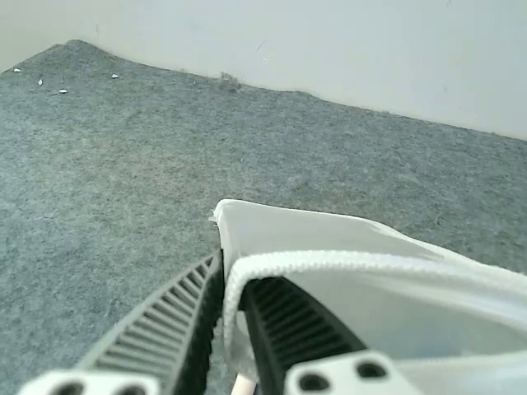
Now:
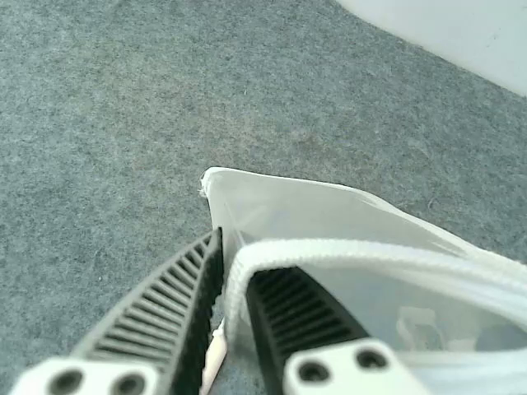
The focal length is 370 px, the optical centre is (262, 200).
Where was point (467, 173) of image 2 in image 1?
[463, 193]
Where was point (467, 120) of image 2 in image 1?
[446, 155]
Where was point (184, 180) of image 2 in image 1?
[194, 231]
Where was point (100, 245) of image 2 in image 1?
[115, 295]
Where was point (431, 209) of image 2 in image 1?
[439, 226]
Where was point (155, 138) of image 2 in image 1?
[164, 202]
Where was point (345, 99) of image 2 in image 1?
[331, 153]
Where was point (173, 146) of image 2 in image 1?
[181, 206]
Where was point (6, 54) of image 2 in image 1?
[35, 159]
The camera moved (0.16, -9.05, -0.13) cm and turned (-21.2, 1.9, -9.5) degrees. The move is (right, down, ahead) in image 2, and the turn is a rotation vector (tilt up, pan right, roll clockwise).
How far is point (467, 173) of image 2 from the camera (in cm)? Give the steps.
Match in image 1: (463, 193)
Lens distortion: small
With the camera's turn undone = (463, 193) rotated by (21.2, -1.9, 9.5) degrees = (469, 86)
Shift in y = 86 − 173 = -87 px
Pixels from centre = 86 − 200 = -114 px
Depth = (focal length × move down − pixels from centre × move ahead) / shift = (370 × (-9.05) − (-114) × (-0.13)) / (-87) = (-3348.5 − 14.82) / (-87) = -3363.32 / (-87) = 38.7 cm
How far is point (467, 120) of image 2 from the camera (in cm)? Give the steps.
Match in image 1: (446, 155)
Lens distortion: small
With the camera's turn undone = (446, 155) rotated by (21.2, -1.9, 9.5) degrees = (467, 40)
Shift in y = 40 − 120 = -80 px
Pixels from centre = 40 − 200 = -160 px
Depth = (focal length × move down − pixels from centre × move ahead) / shift = (370 × (-9.05) − (-160) × (-0.13)) / (-80) = (-3348.5 − 20.8) / (-80) = -3369.3 / (-80) = 42.1 cm
